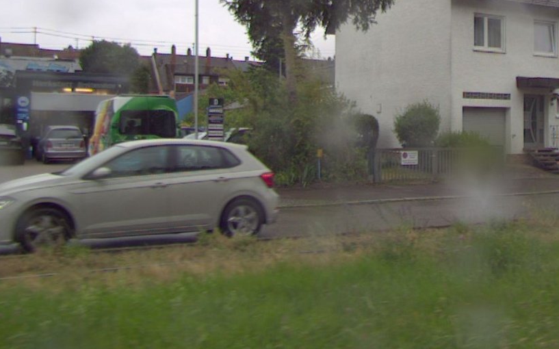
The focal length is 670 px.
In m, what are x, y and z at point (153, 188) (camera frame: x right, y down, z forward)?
(-1.64, 0.16, 9.39)

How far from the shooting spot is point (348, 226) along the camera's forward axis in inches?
369

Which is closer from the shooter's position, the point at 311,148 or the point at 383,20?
the point at 311,148

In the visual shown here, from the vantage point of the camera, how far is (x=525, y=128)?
2695 centimetres

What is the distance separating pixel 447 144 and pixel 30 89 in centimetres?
2160

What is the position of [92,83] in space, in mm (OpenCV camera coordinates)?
(-10896, -5231, 41561)

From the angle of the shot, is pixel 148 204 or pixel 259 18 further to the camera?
pixel 259 18

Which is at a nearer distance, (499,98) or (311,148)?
(311,148)

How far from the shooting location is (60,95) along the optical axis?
113ft

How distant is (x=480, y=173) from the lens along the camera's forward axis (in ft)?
70.0

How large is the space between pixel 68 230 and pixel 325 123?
11.5 m

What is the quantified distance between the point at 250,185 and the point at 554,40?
813 inches

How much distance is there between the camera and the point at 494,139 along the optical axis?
21715mm

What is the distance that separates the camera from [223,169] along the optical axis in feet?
32.2

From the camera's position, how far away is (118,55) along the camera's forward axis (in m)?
82.6

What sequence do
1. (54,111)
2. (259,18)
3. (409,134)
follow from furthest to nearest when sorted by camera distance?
(54,111)
(409,134)
(259,18)

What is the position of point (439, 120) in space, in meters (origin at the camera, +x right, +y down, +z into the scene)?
(6.04, -1.92, 24.74)

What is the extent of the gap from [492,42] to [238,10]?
34.5ft

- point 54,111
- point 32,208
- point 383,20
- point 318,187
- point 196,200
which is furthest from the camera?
point 54,111

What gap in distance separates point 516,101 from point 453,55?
11.4 feet

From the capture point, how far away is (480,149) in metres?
21.4

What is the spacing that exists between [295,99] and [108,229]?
1334 cm

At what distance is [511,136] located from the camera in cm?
2540
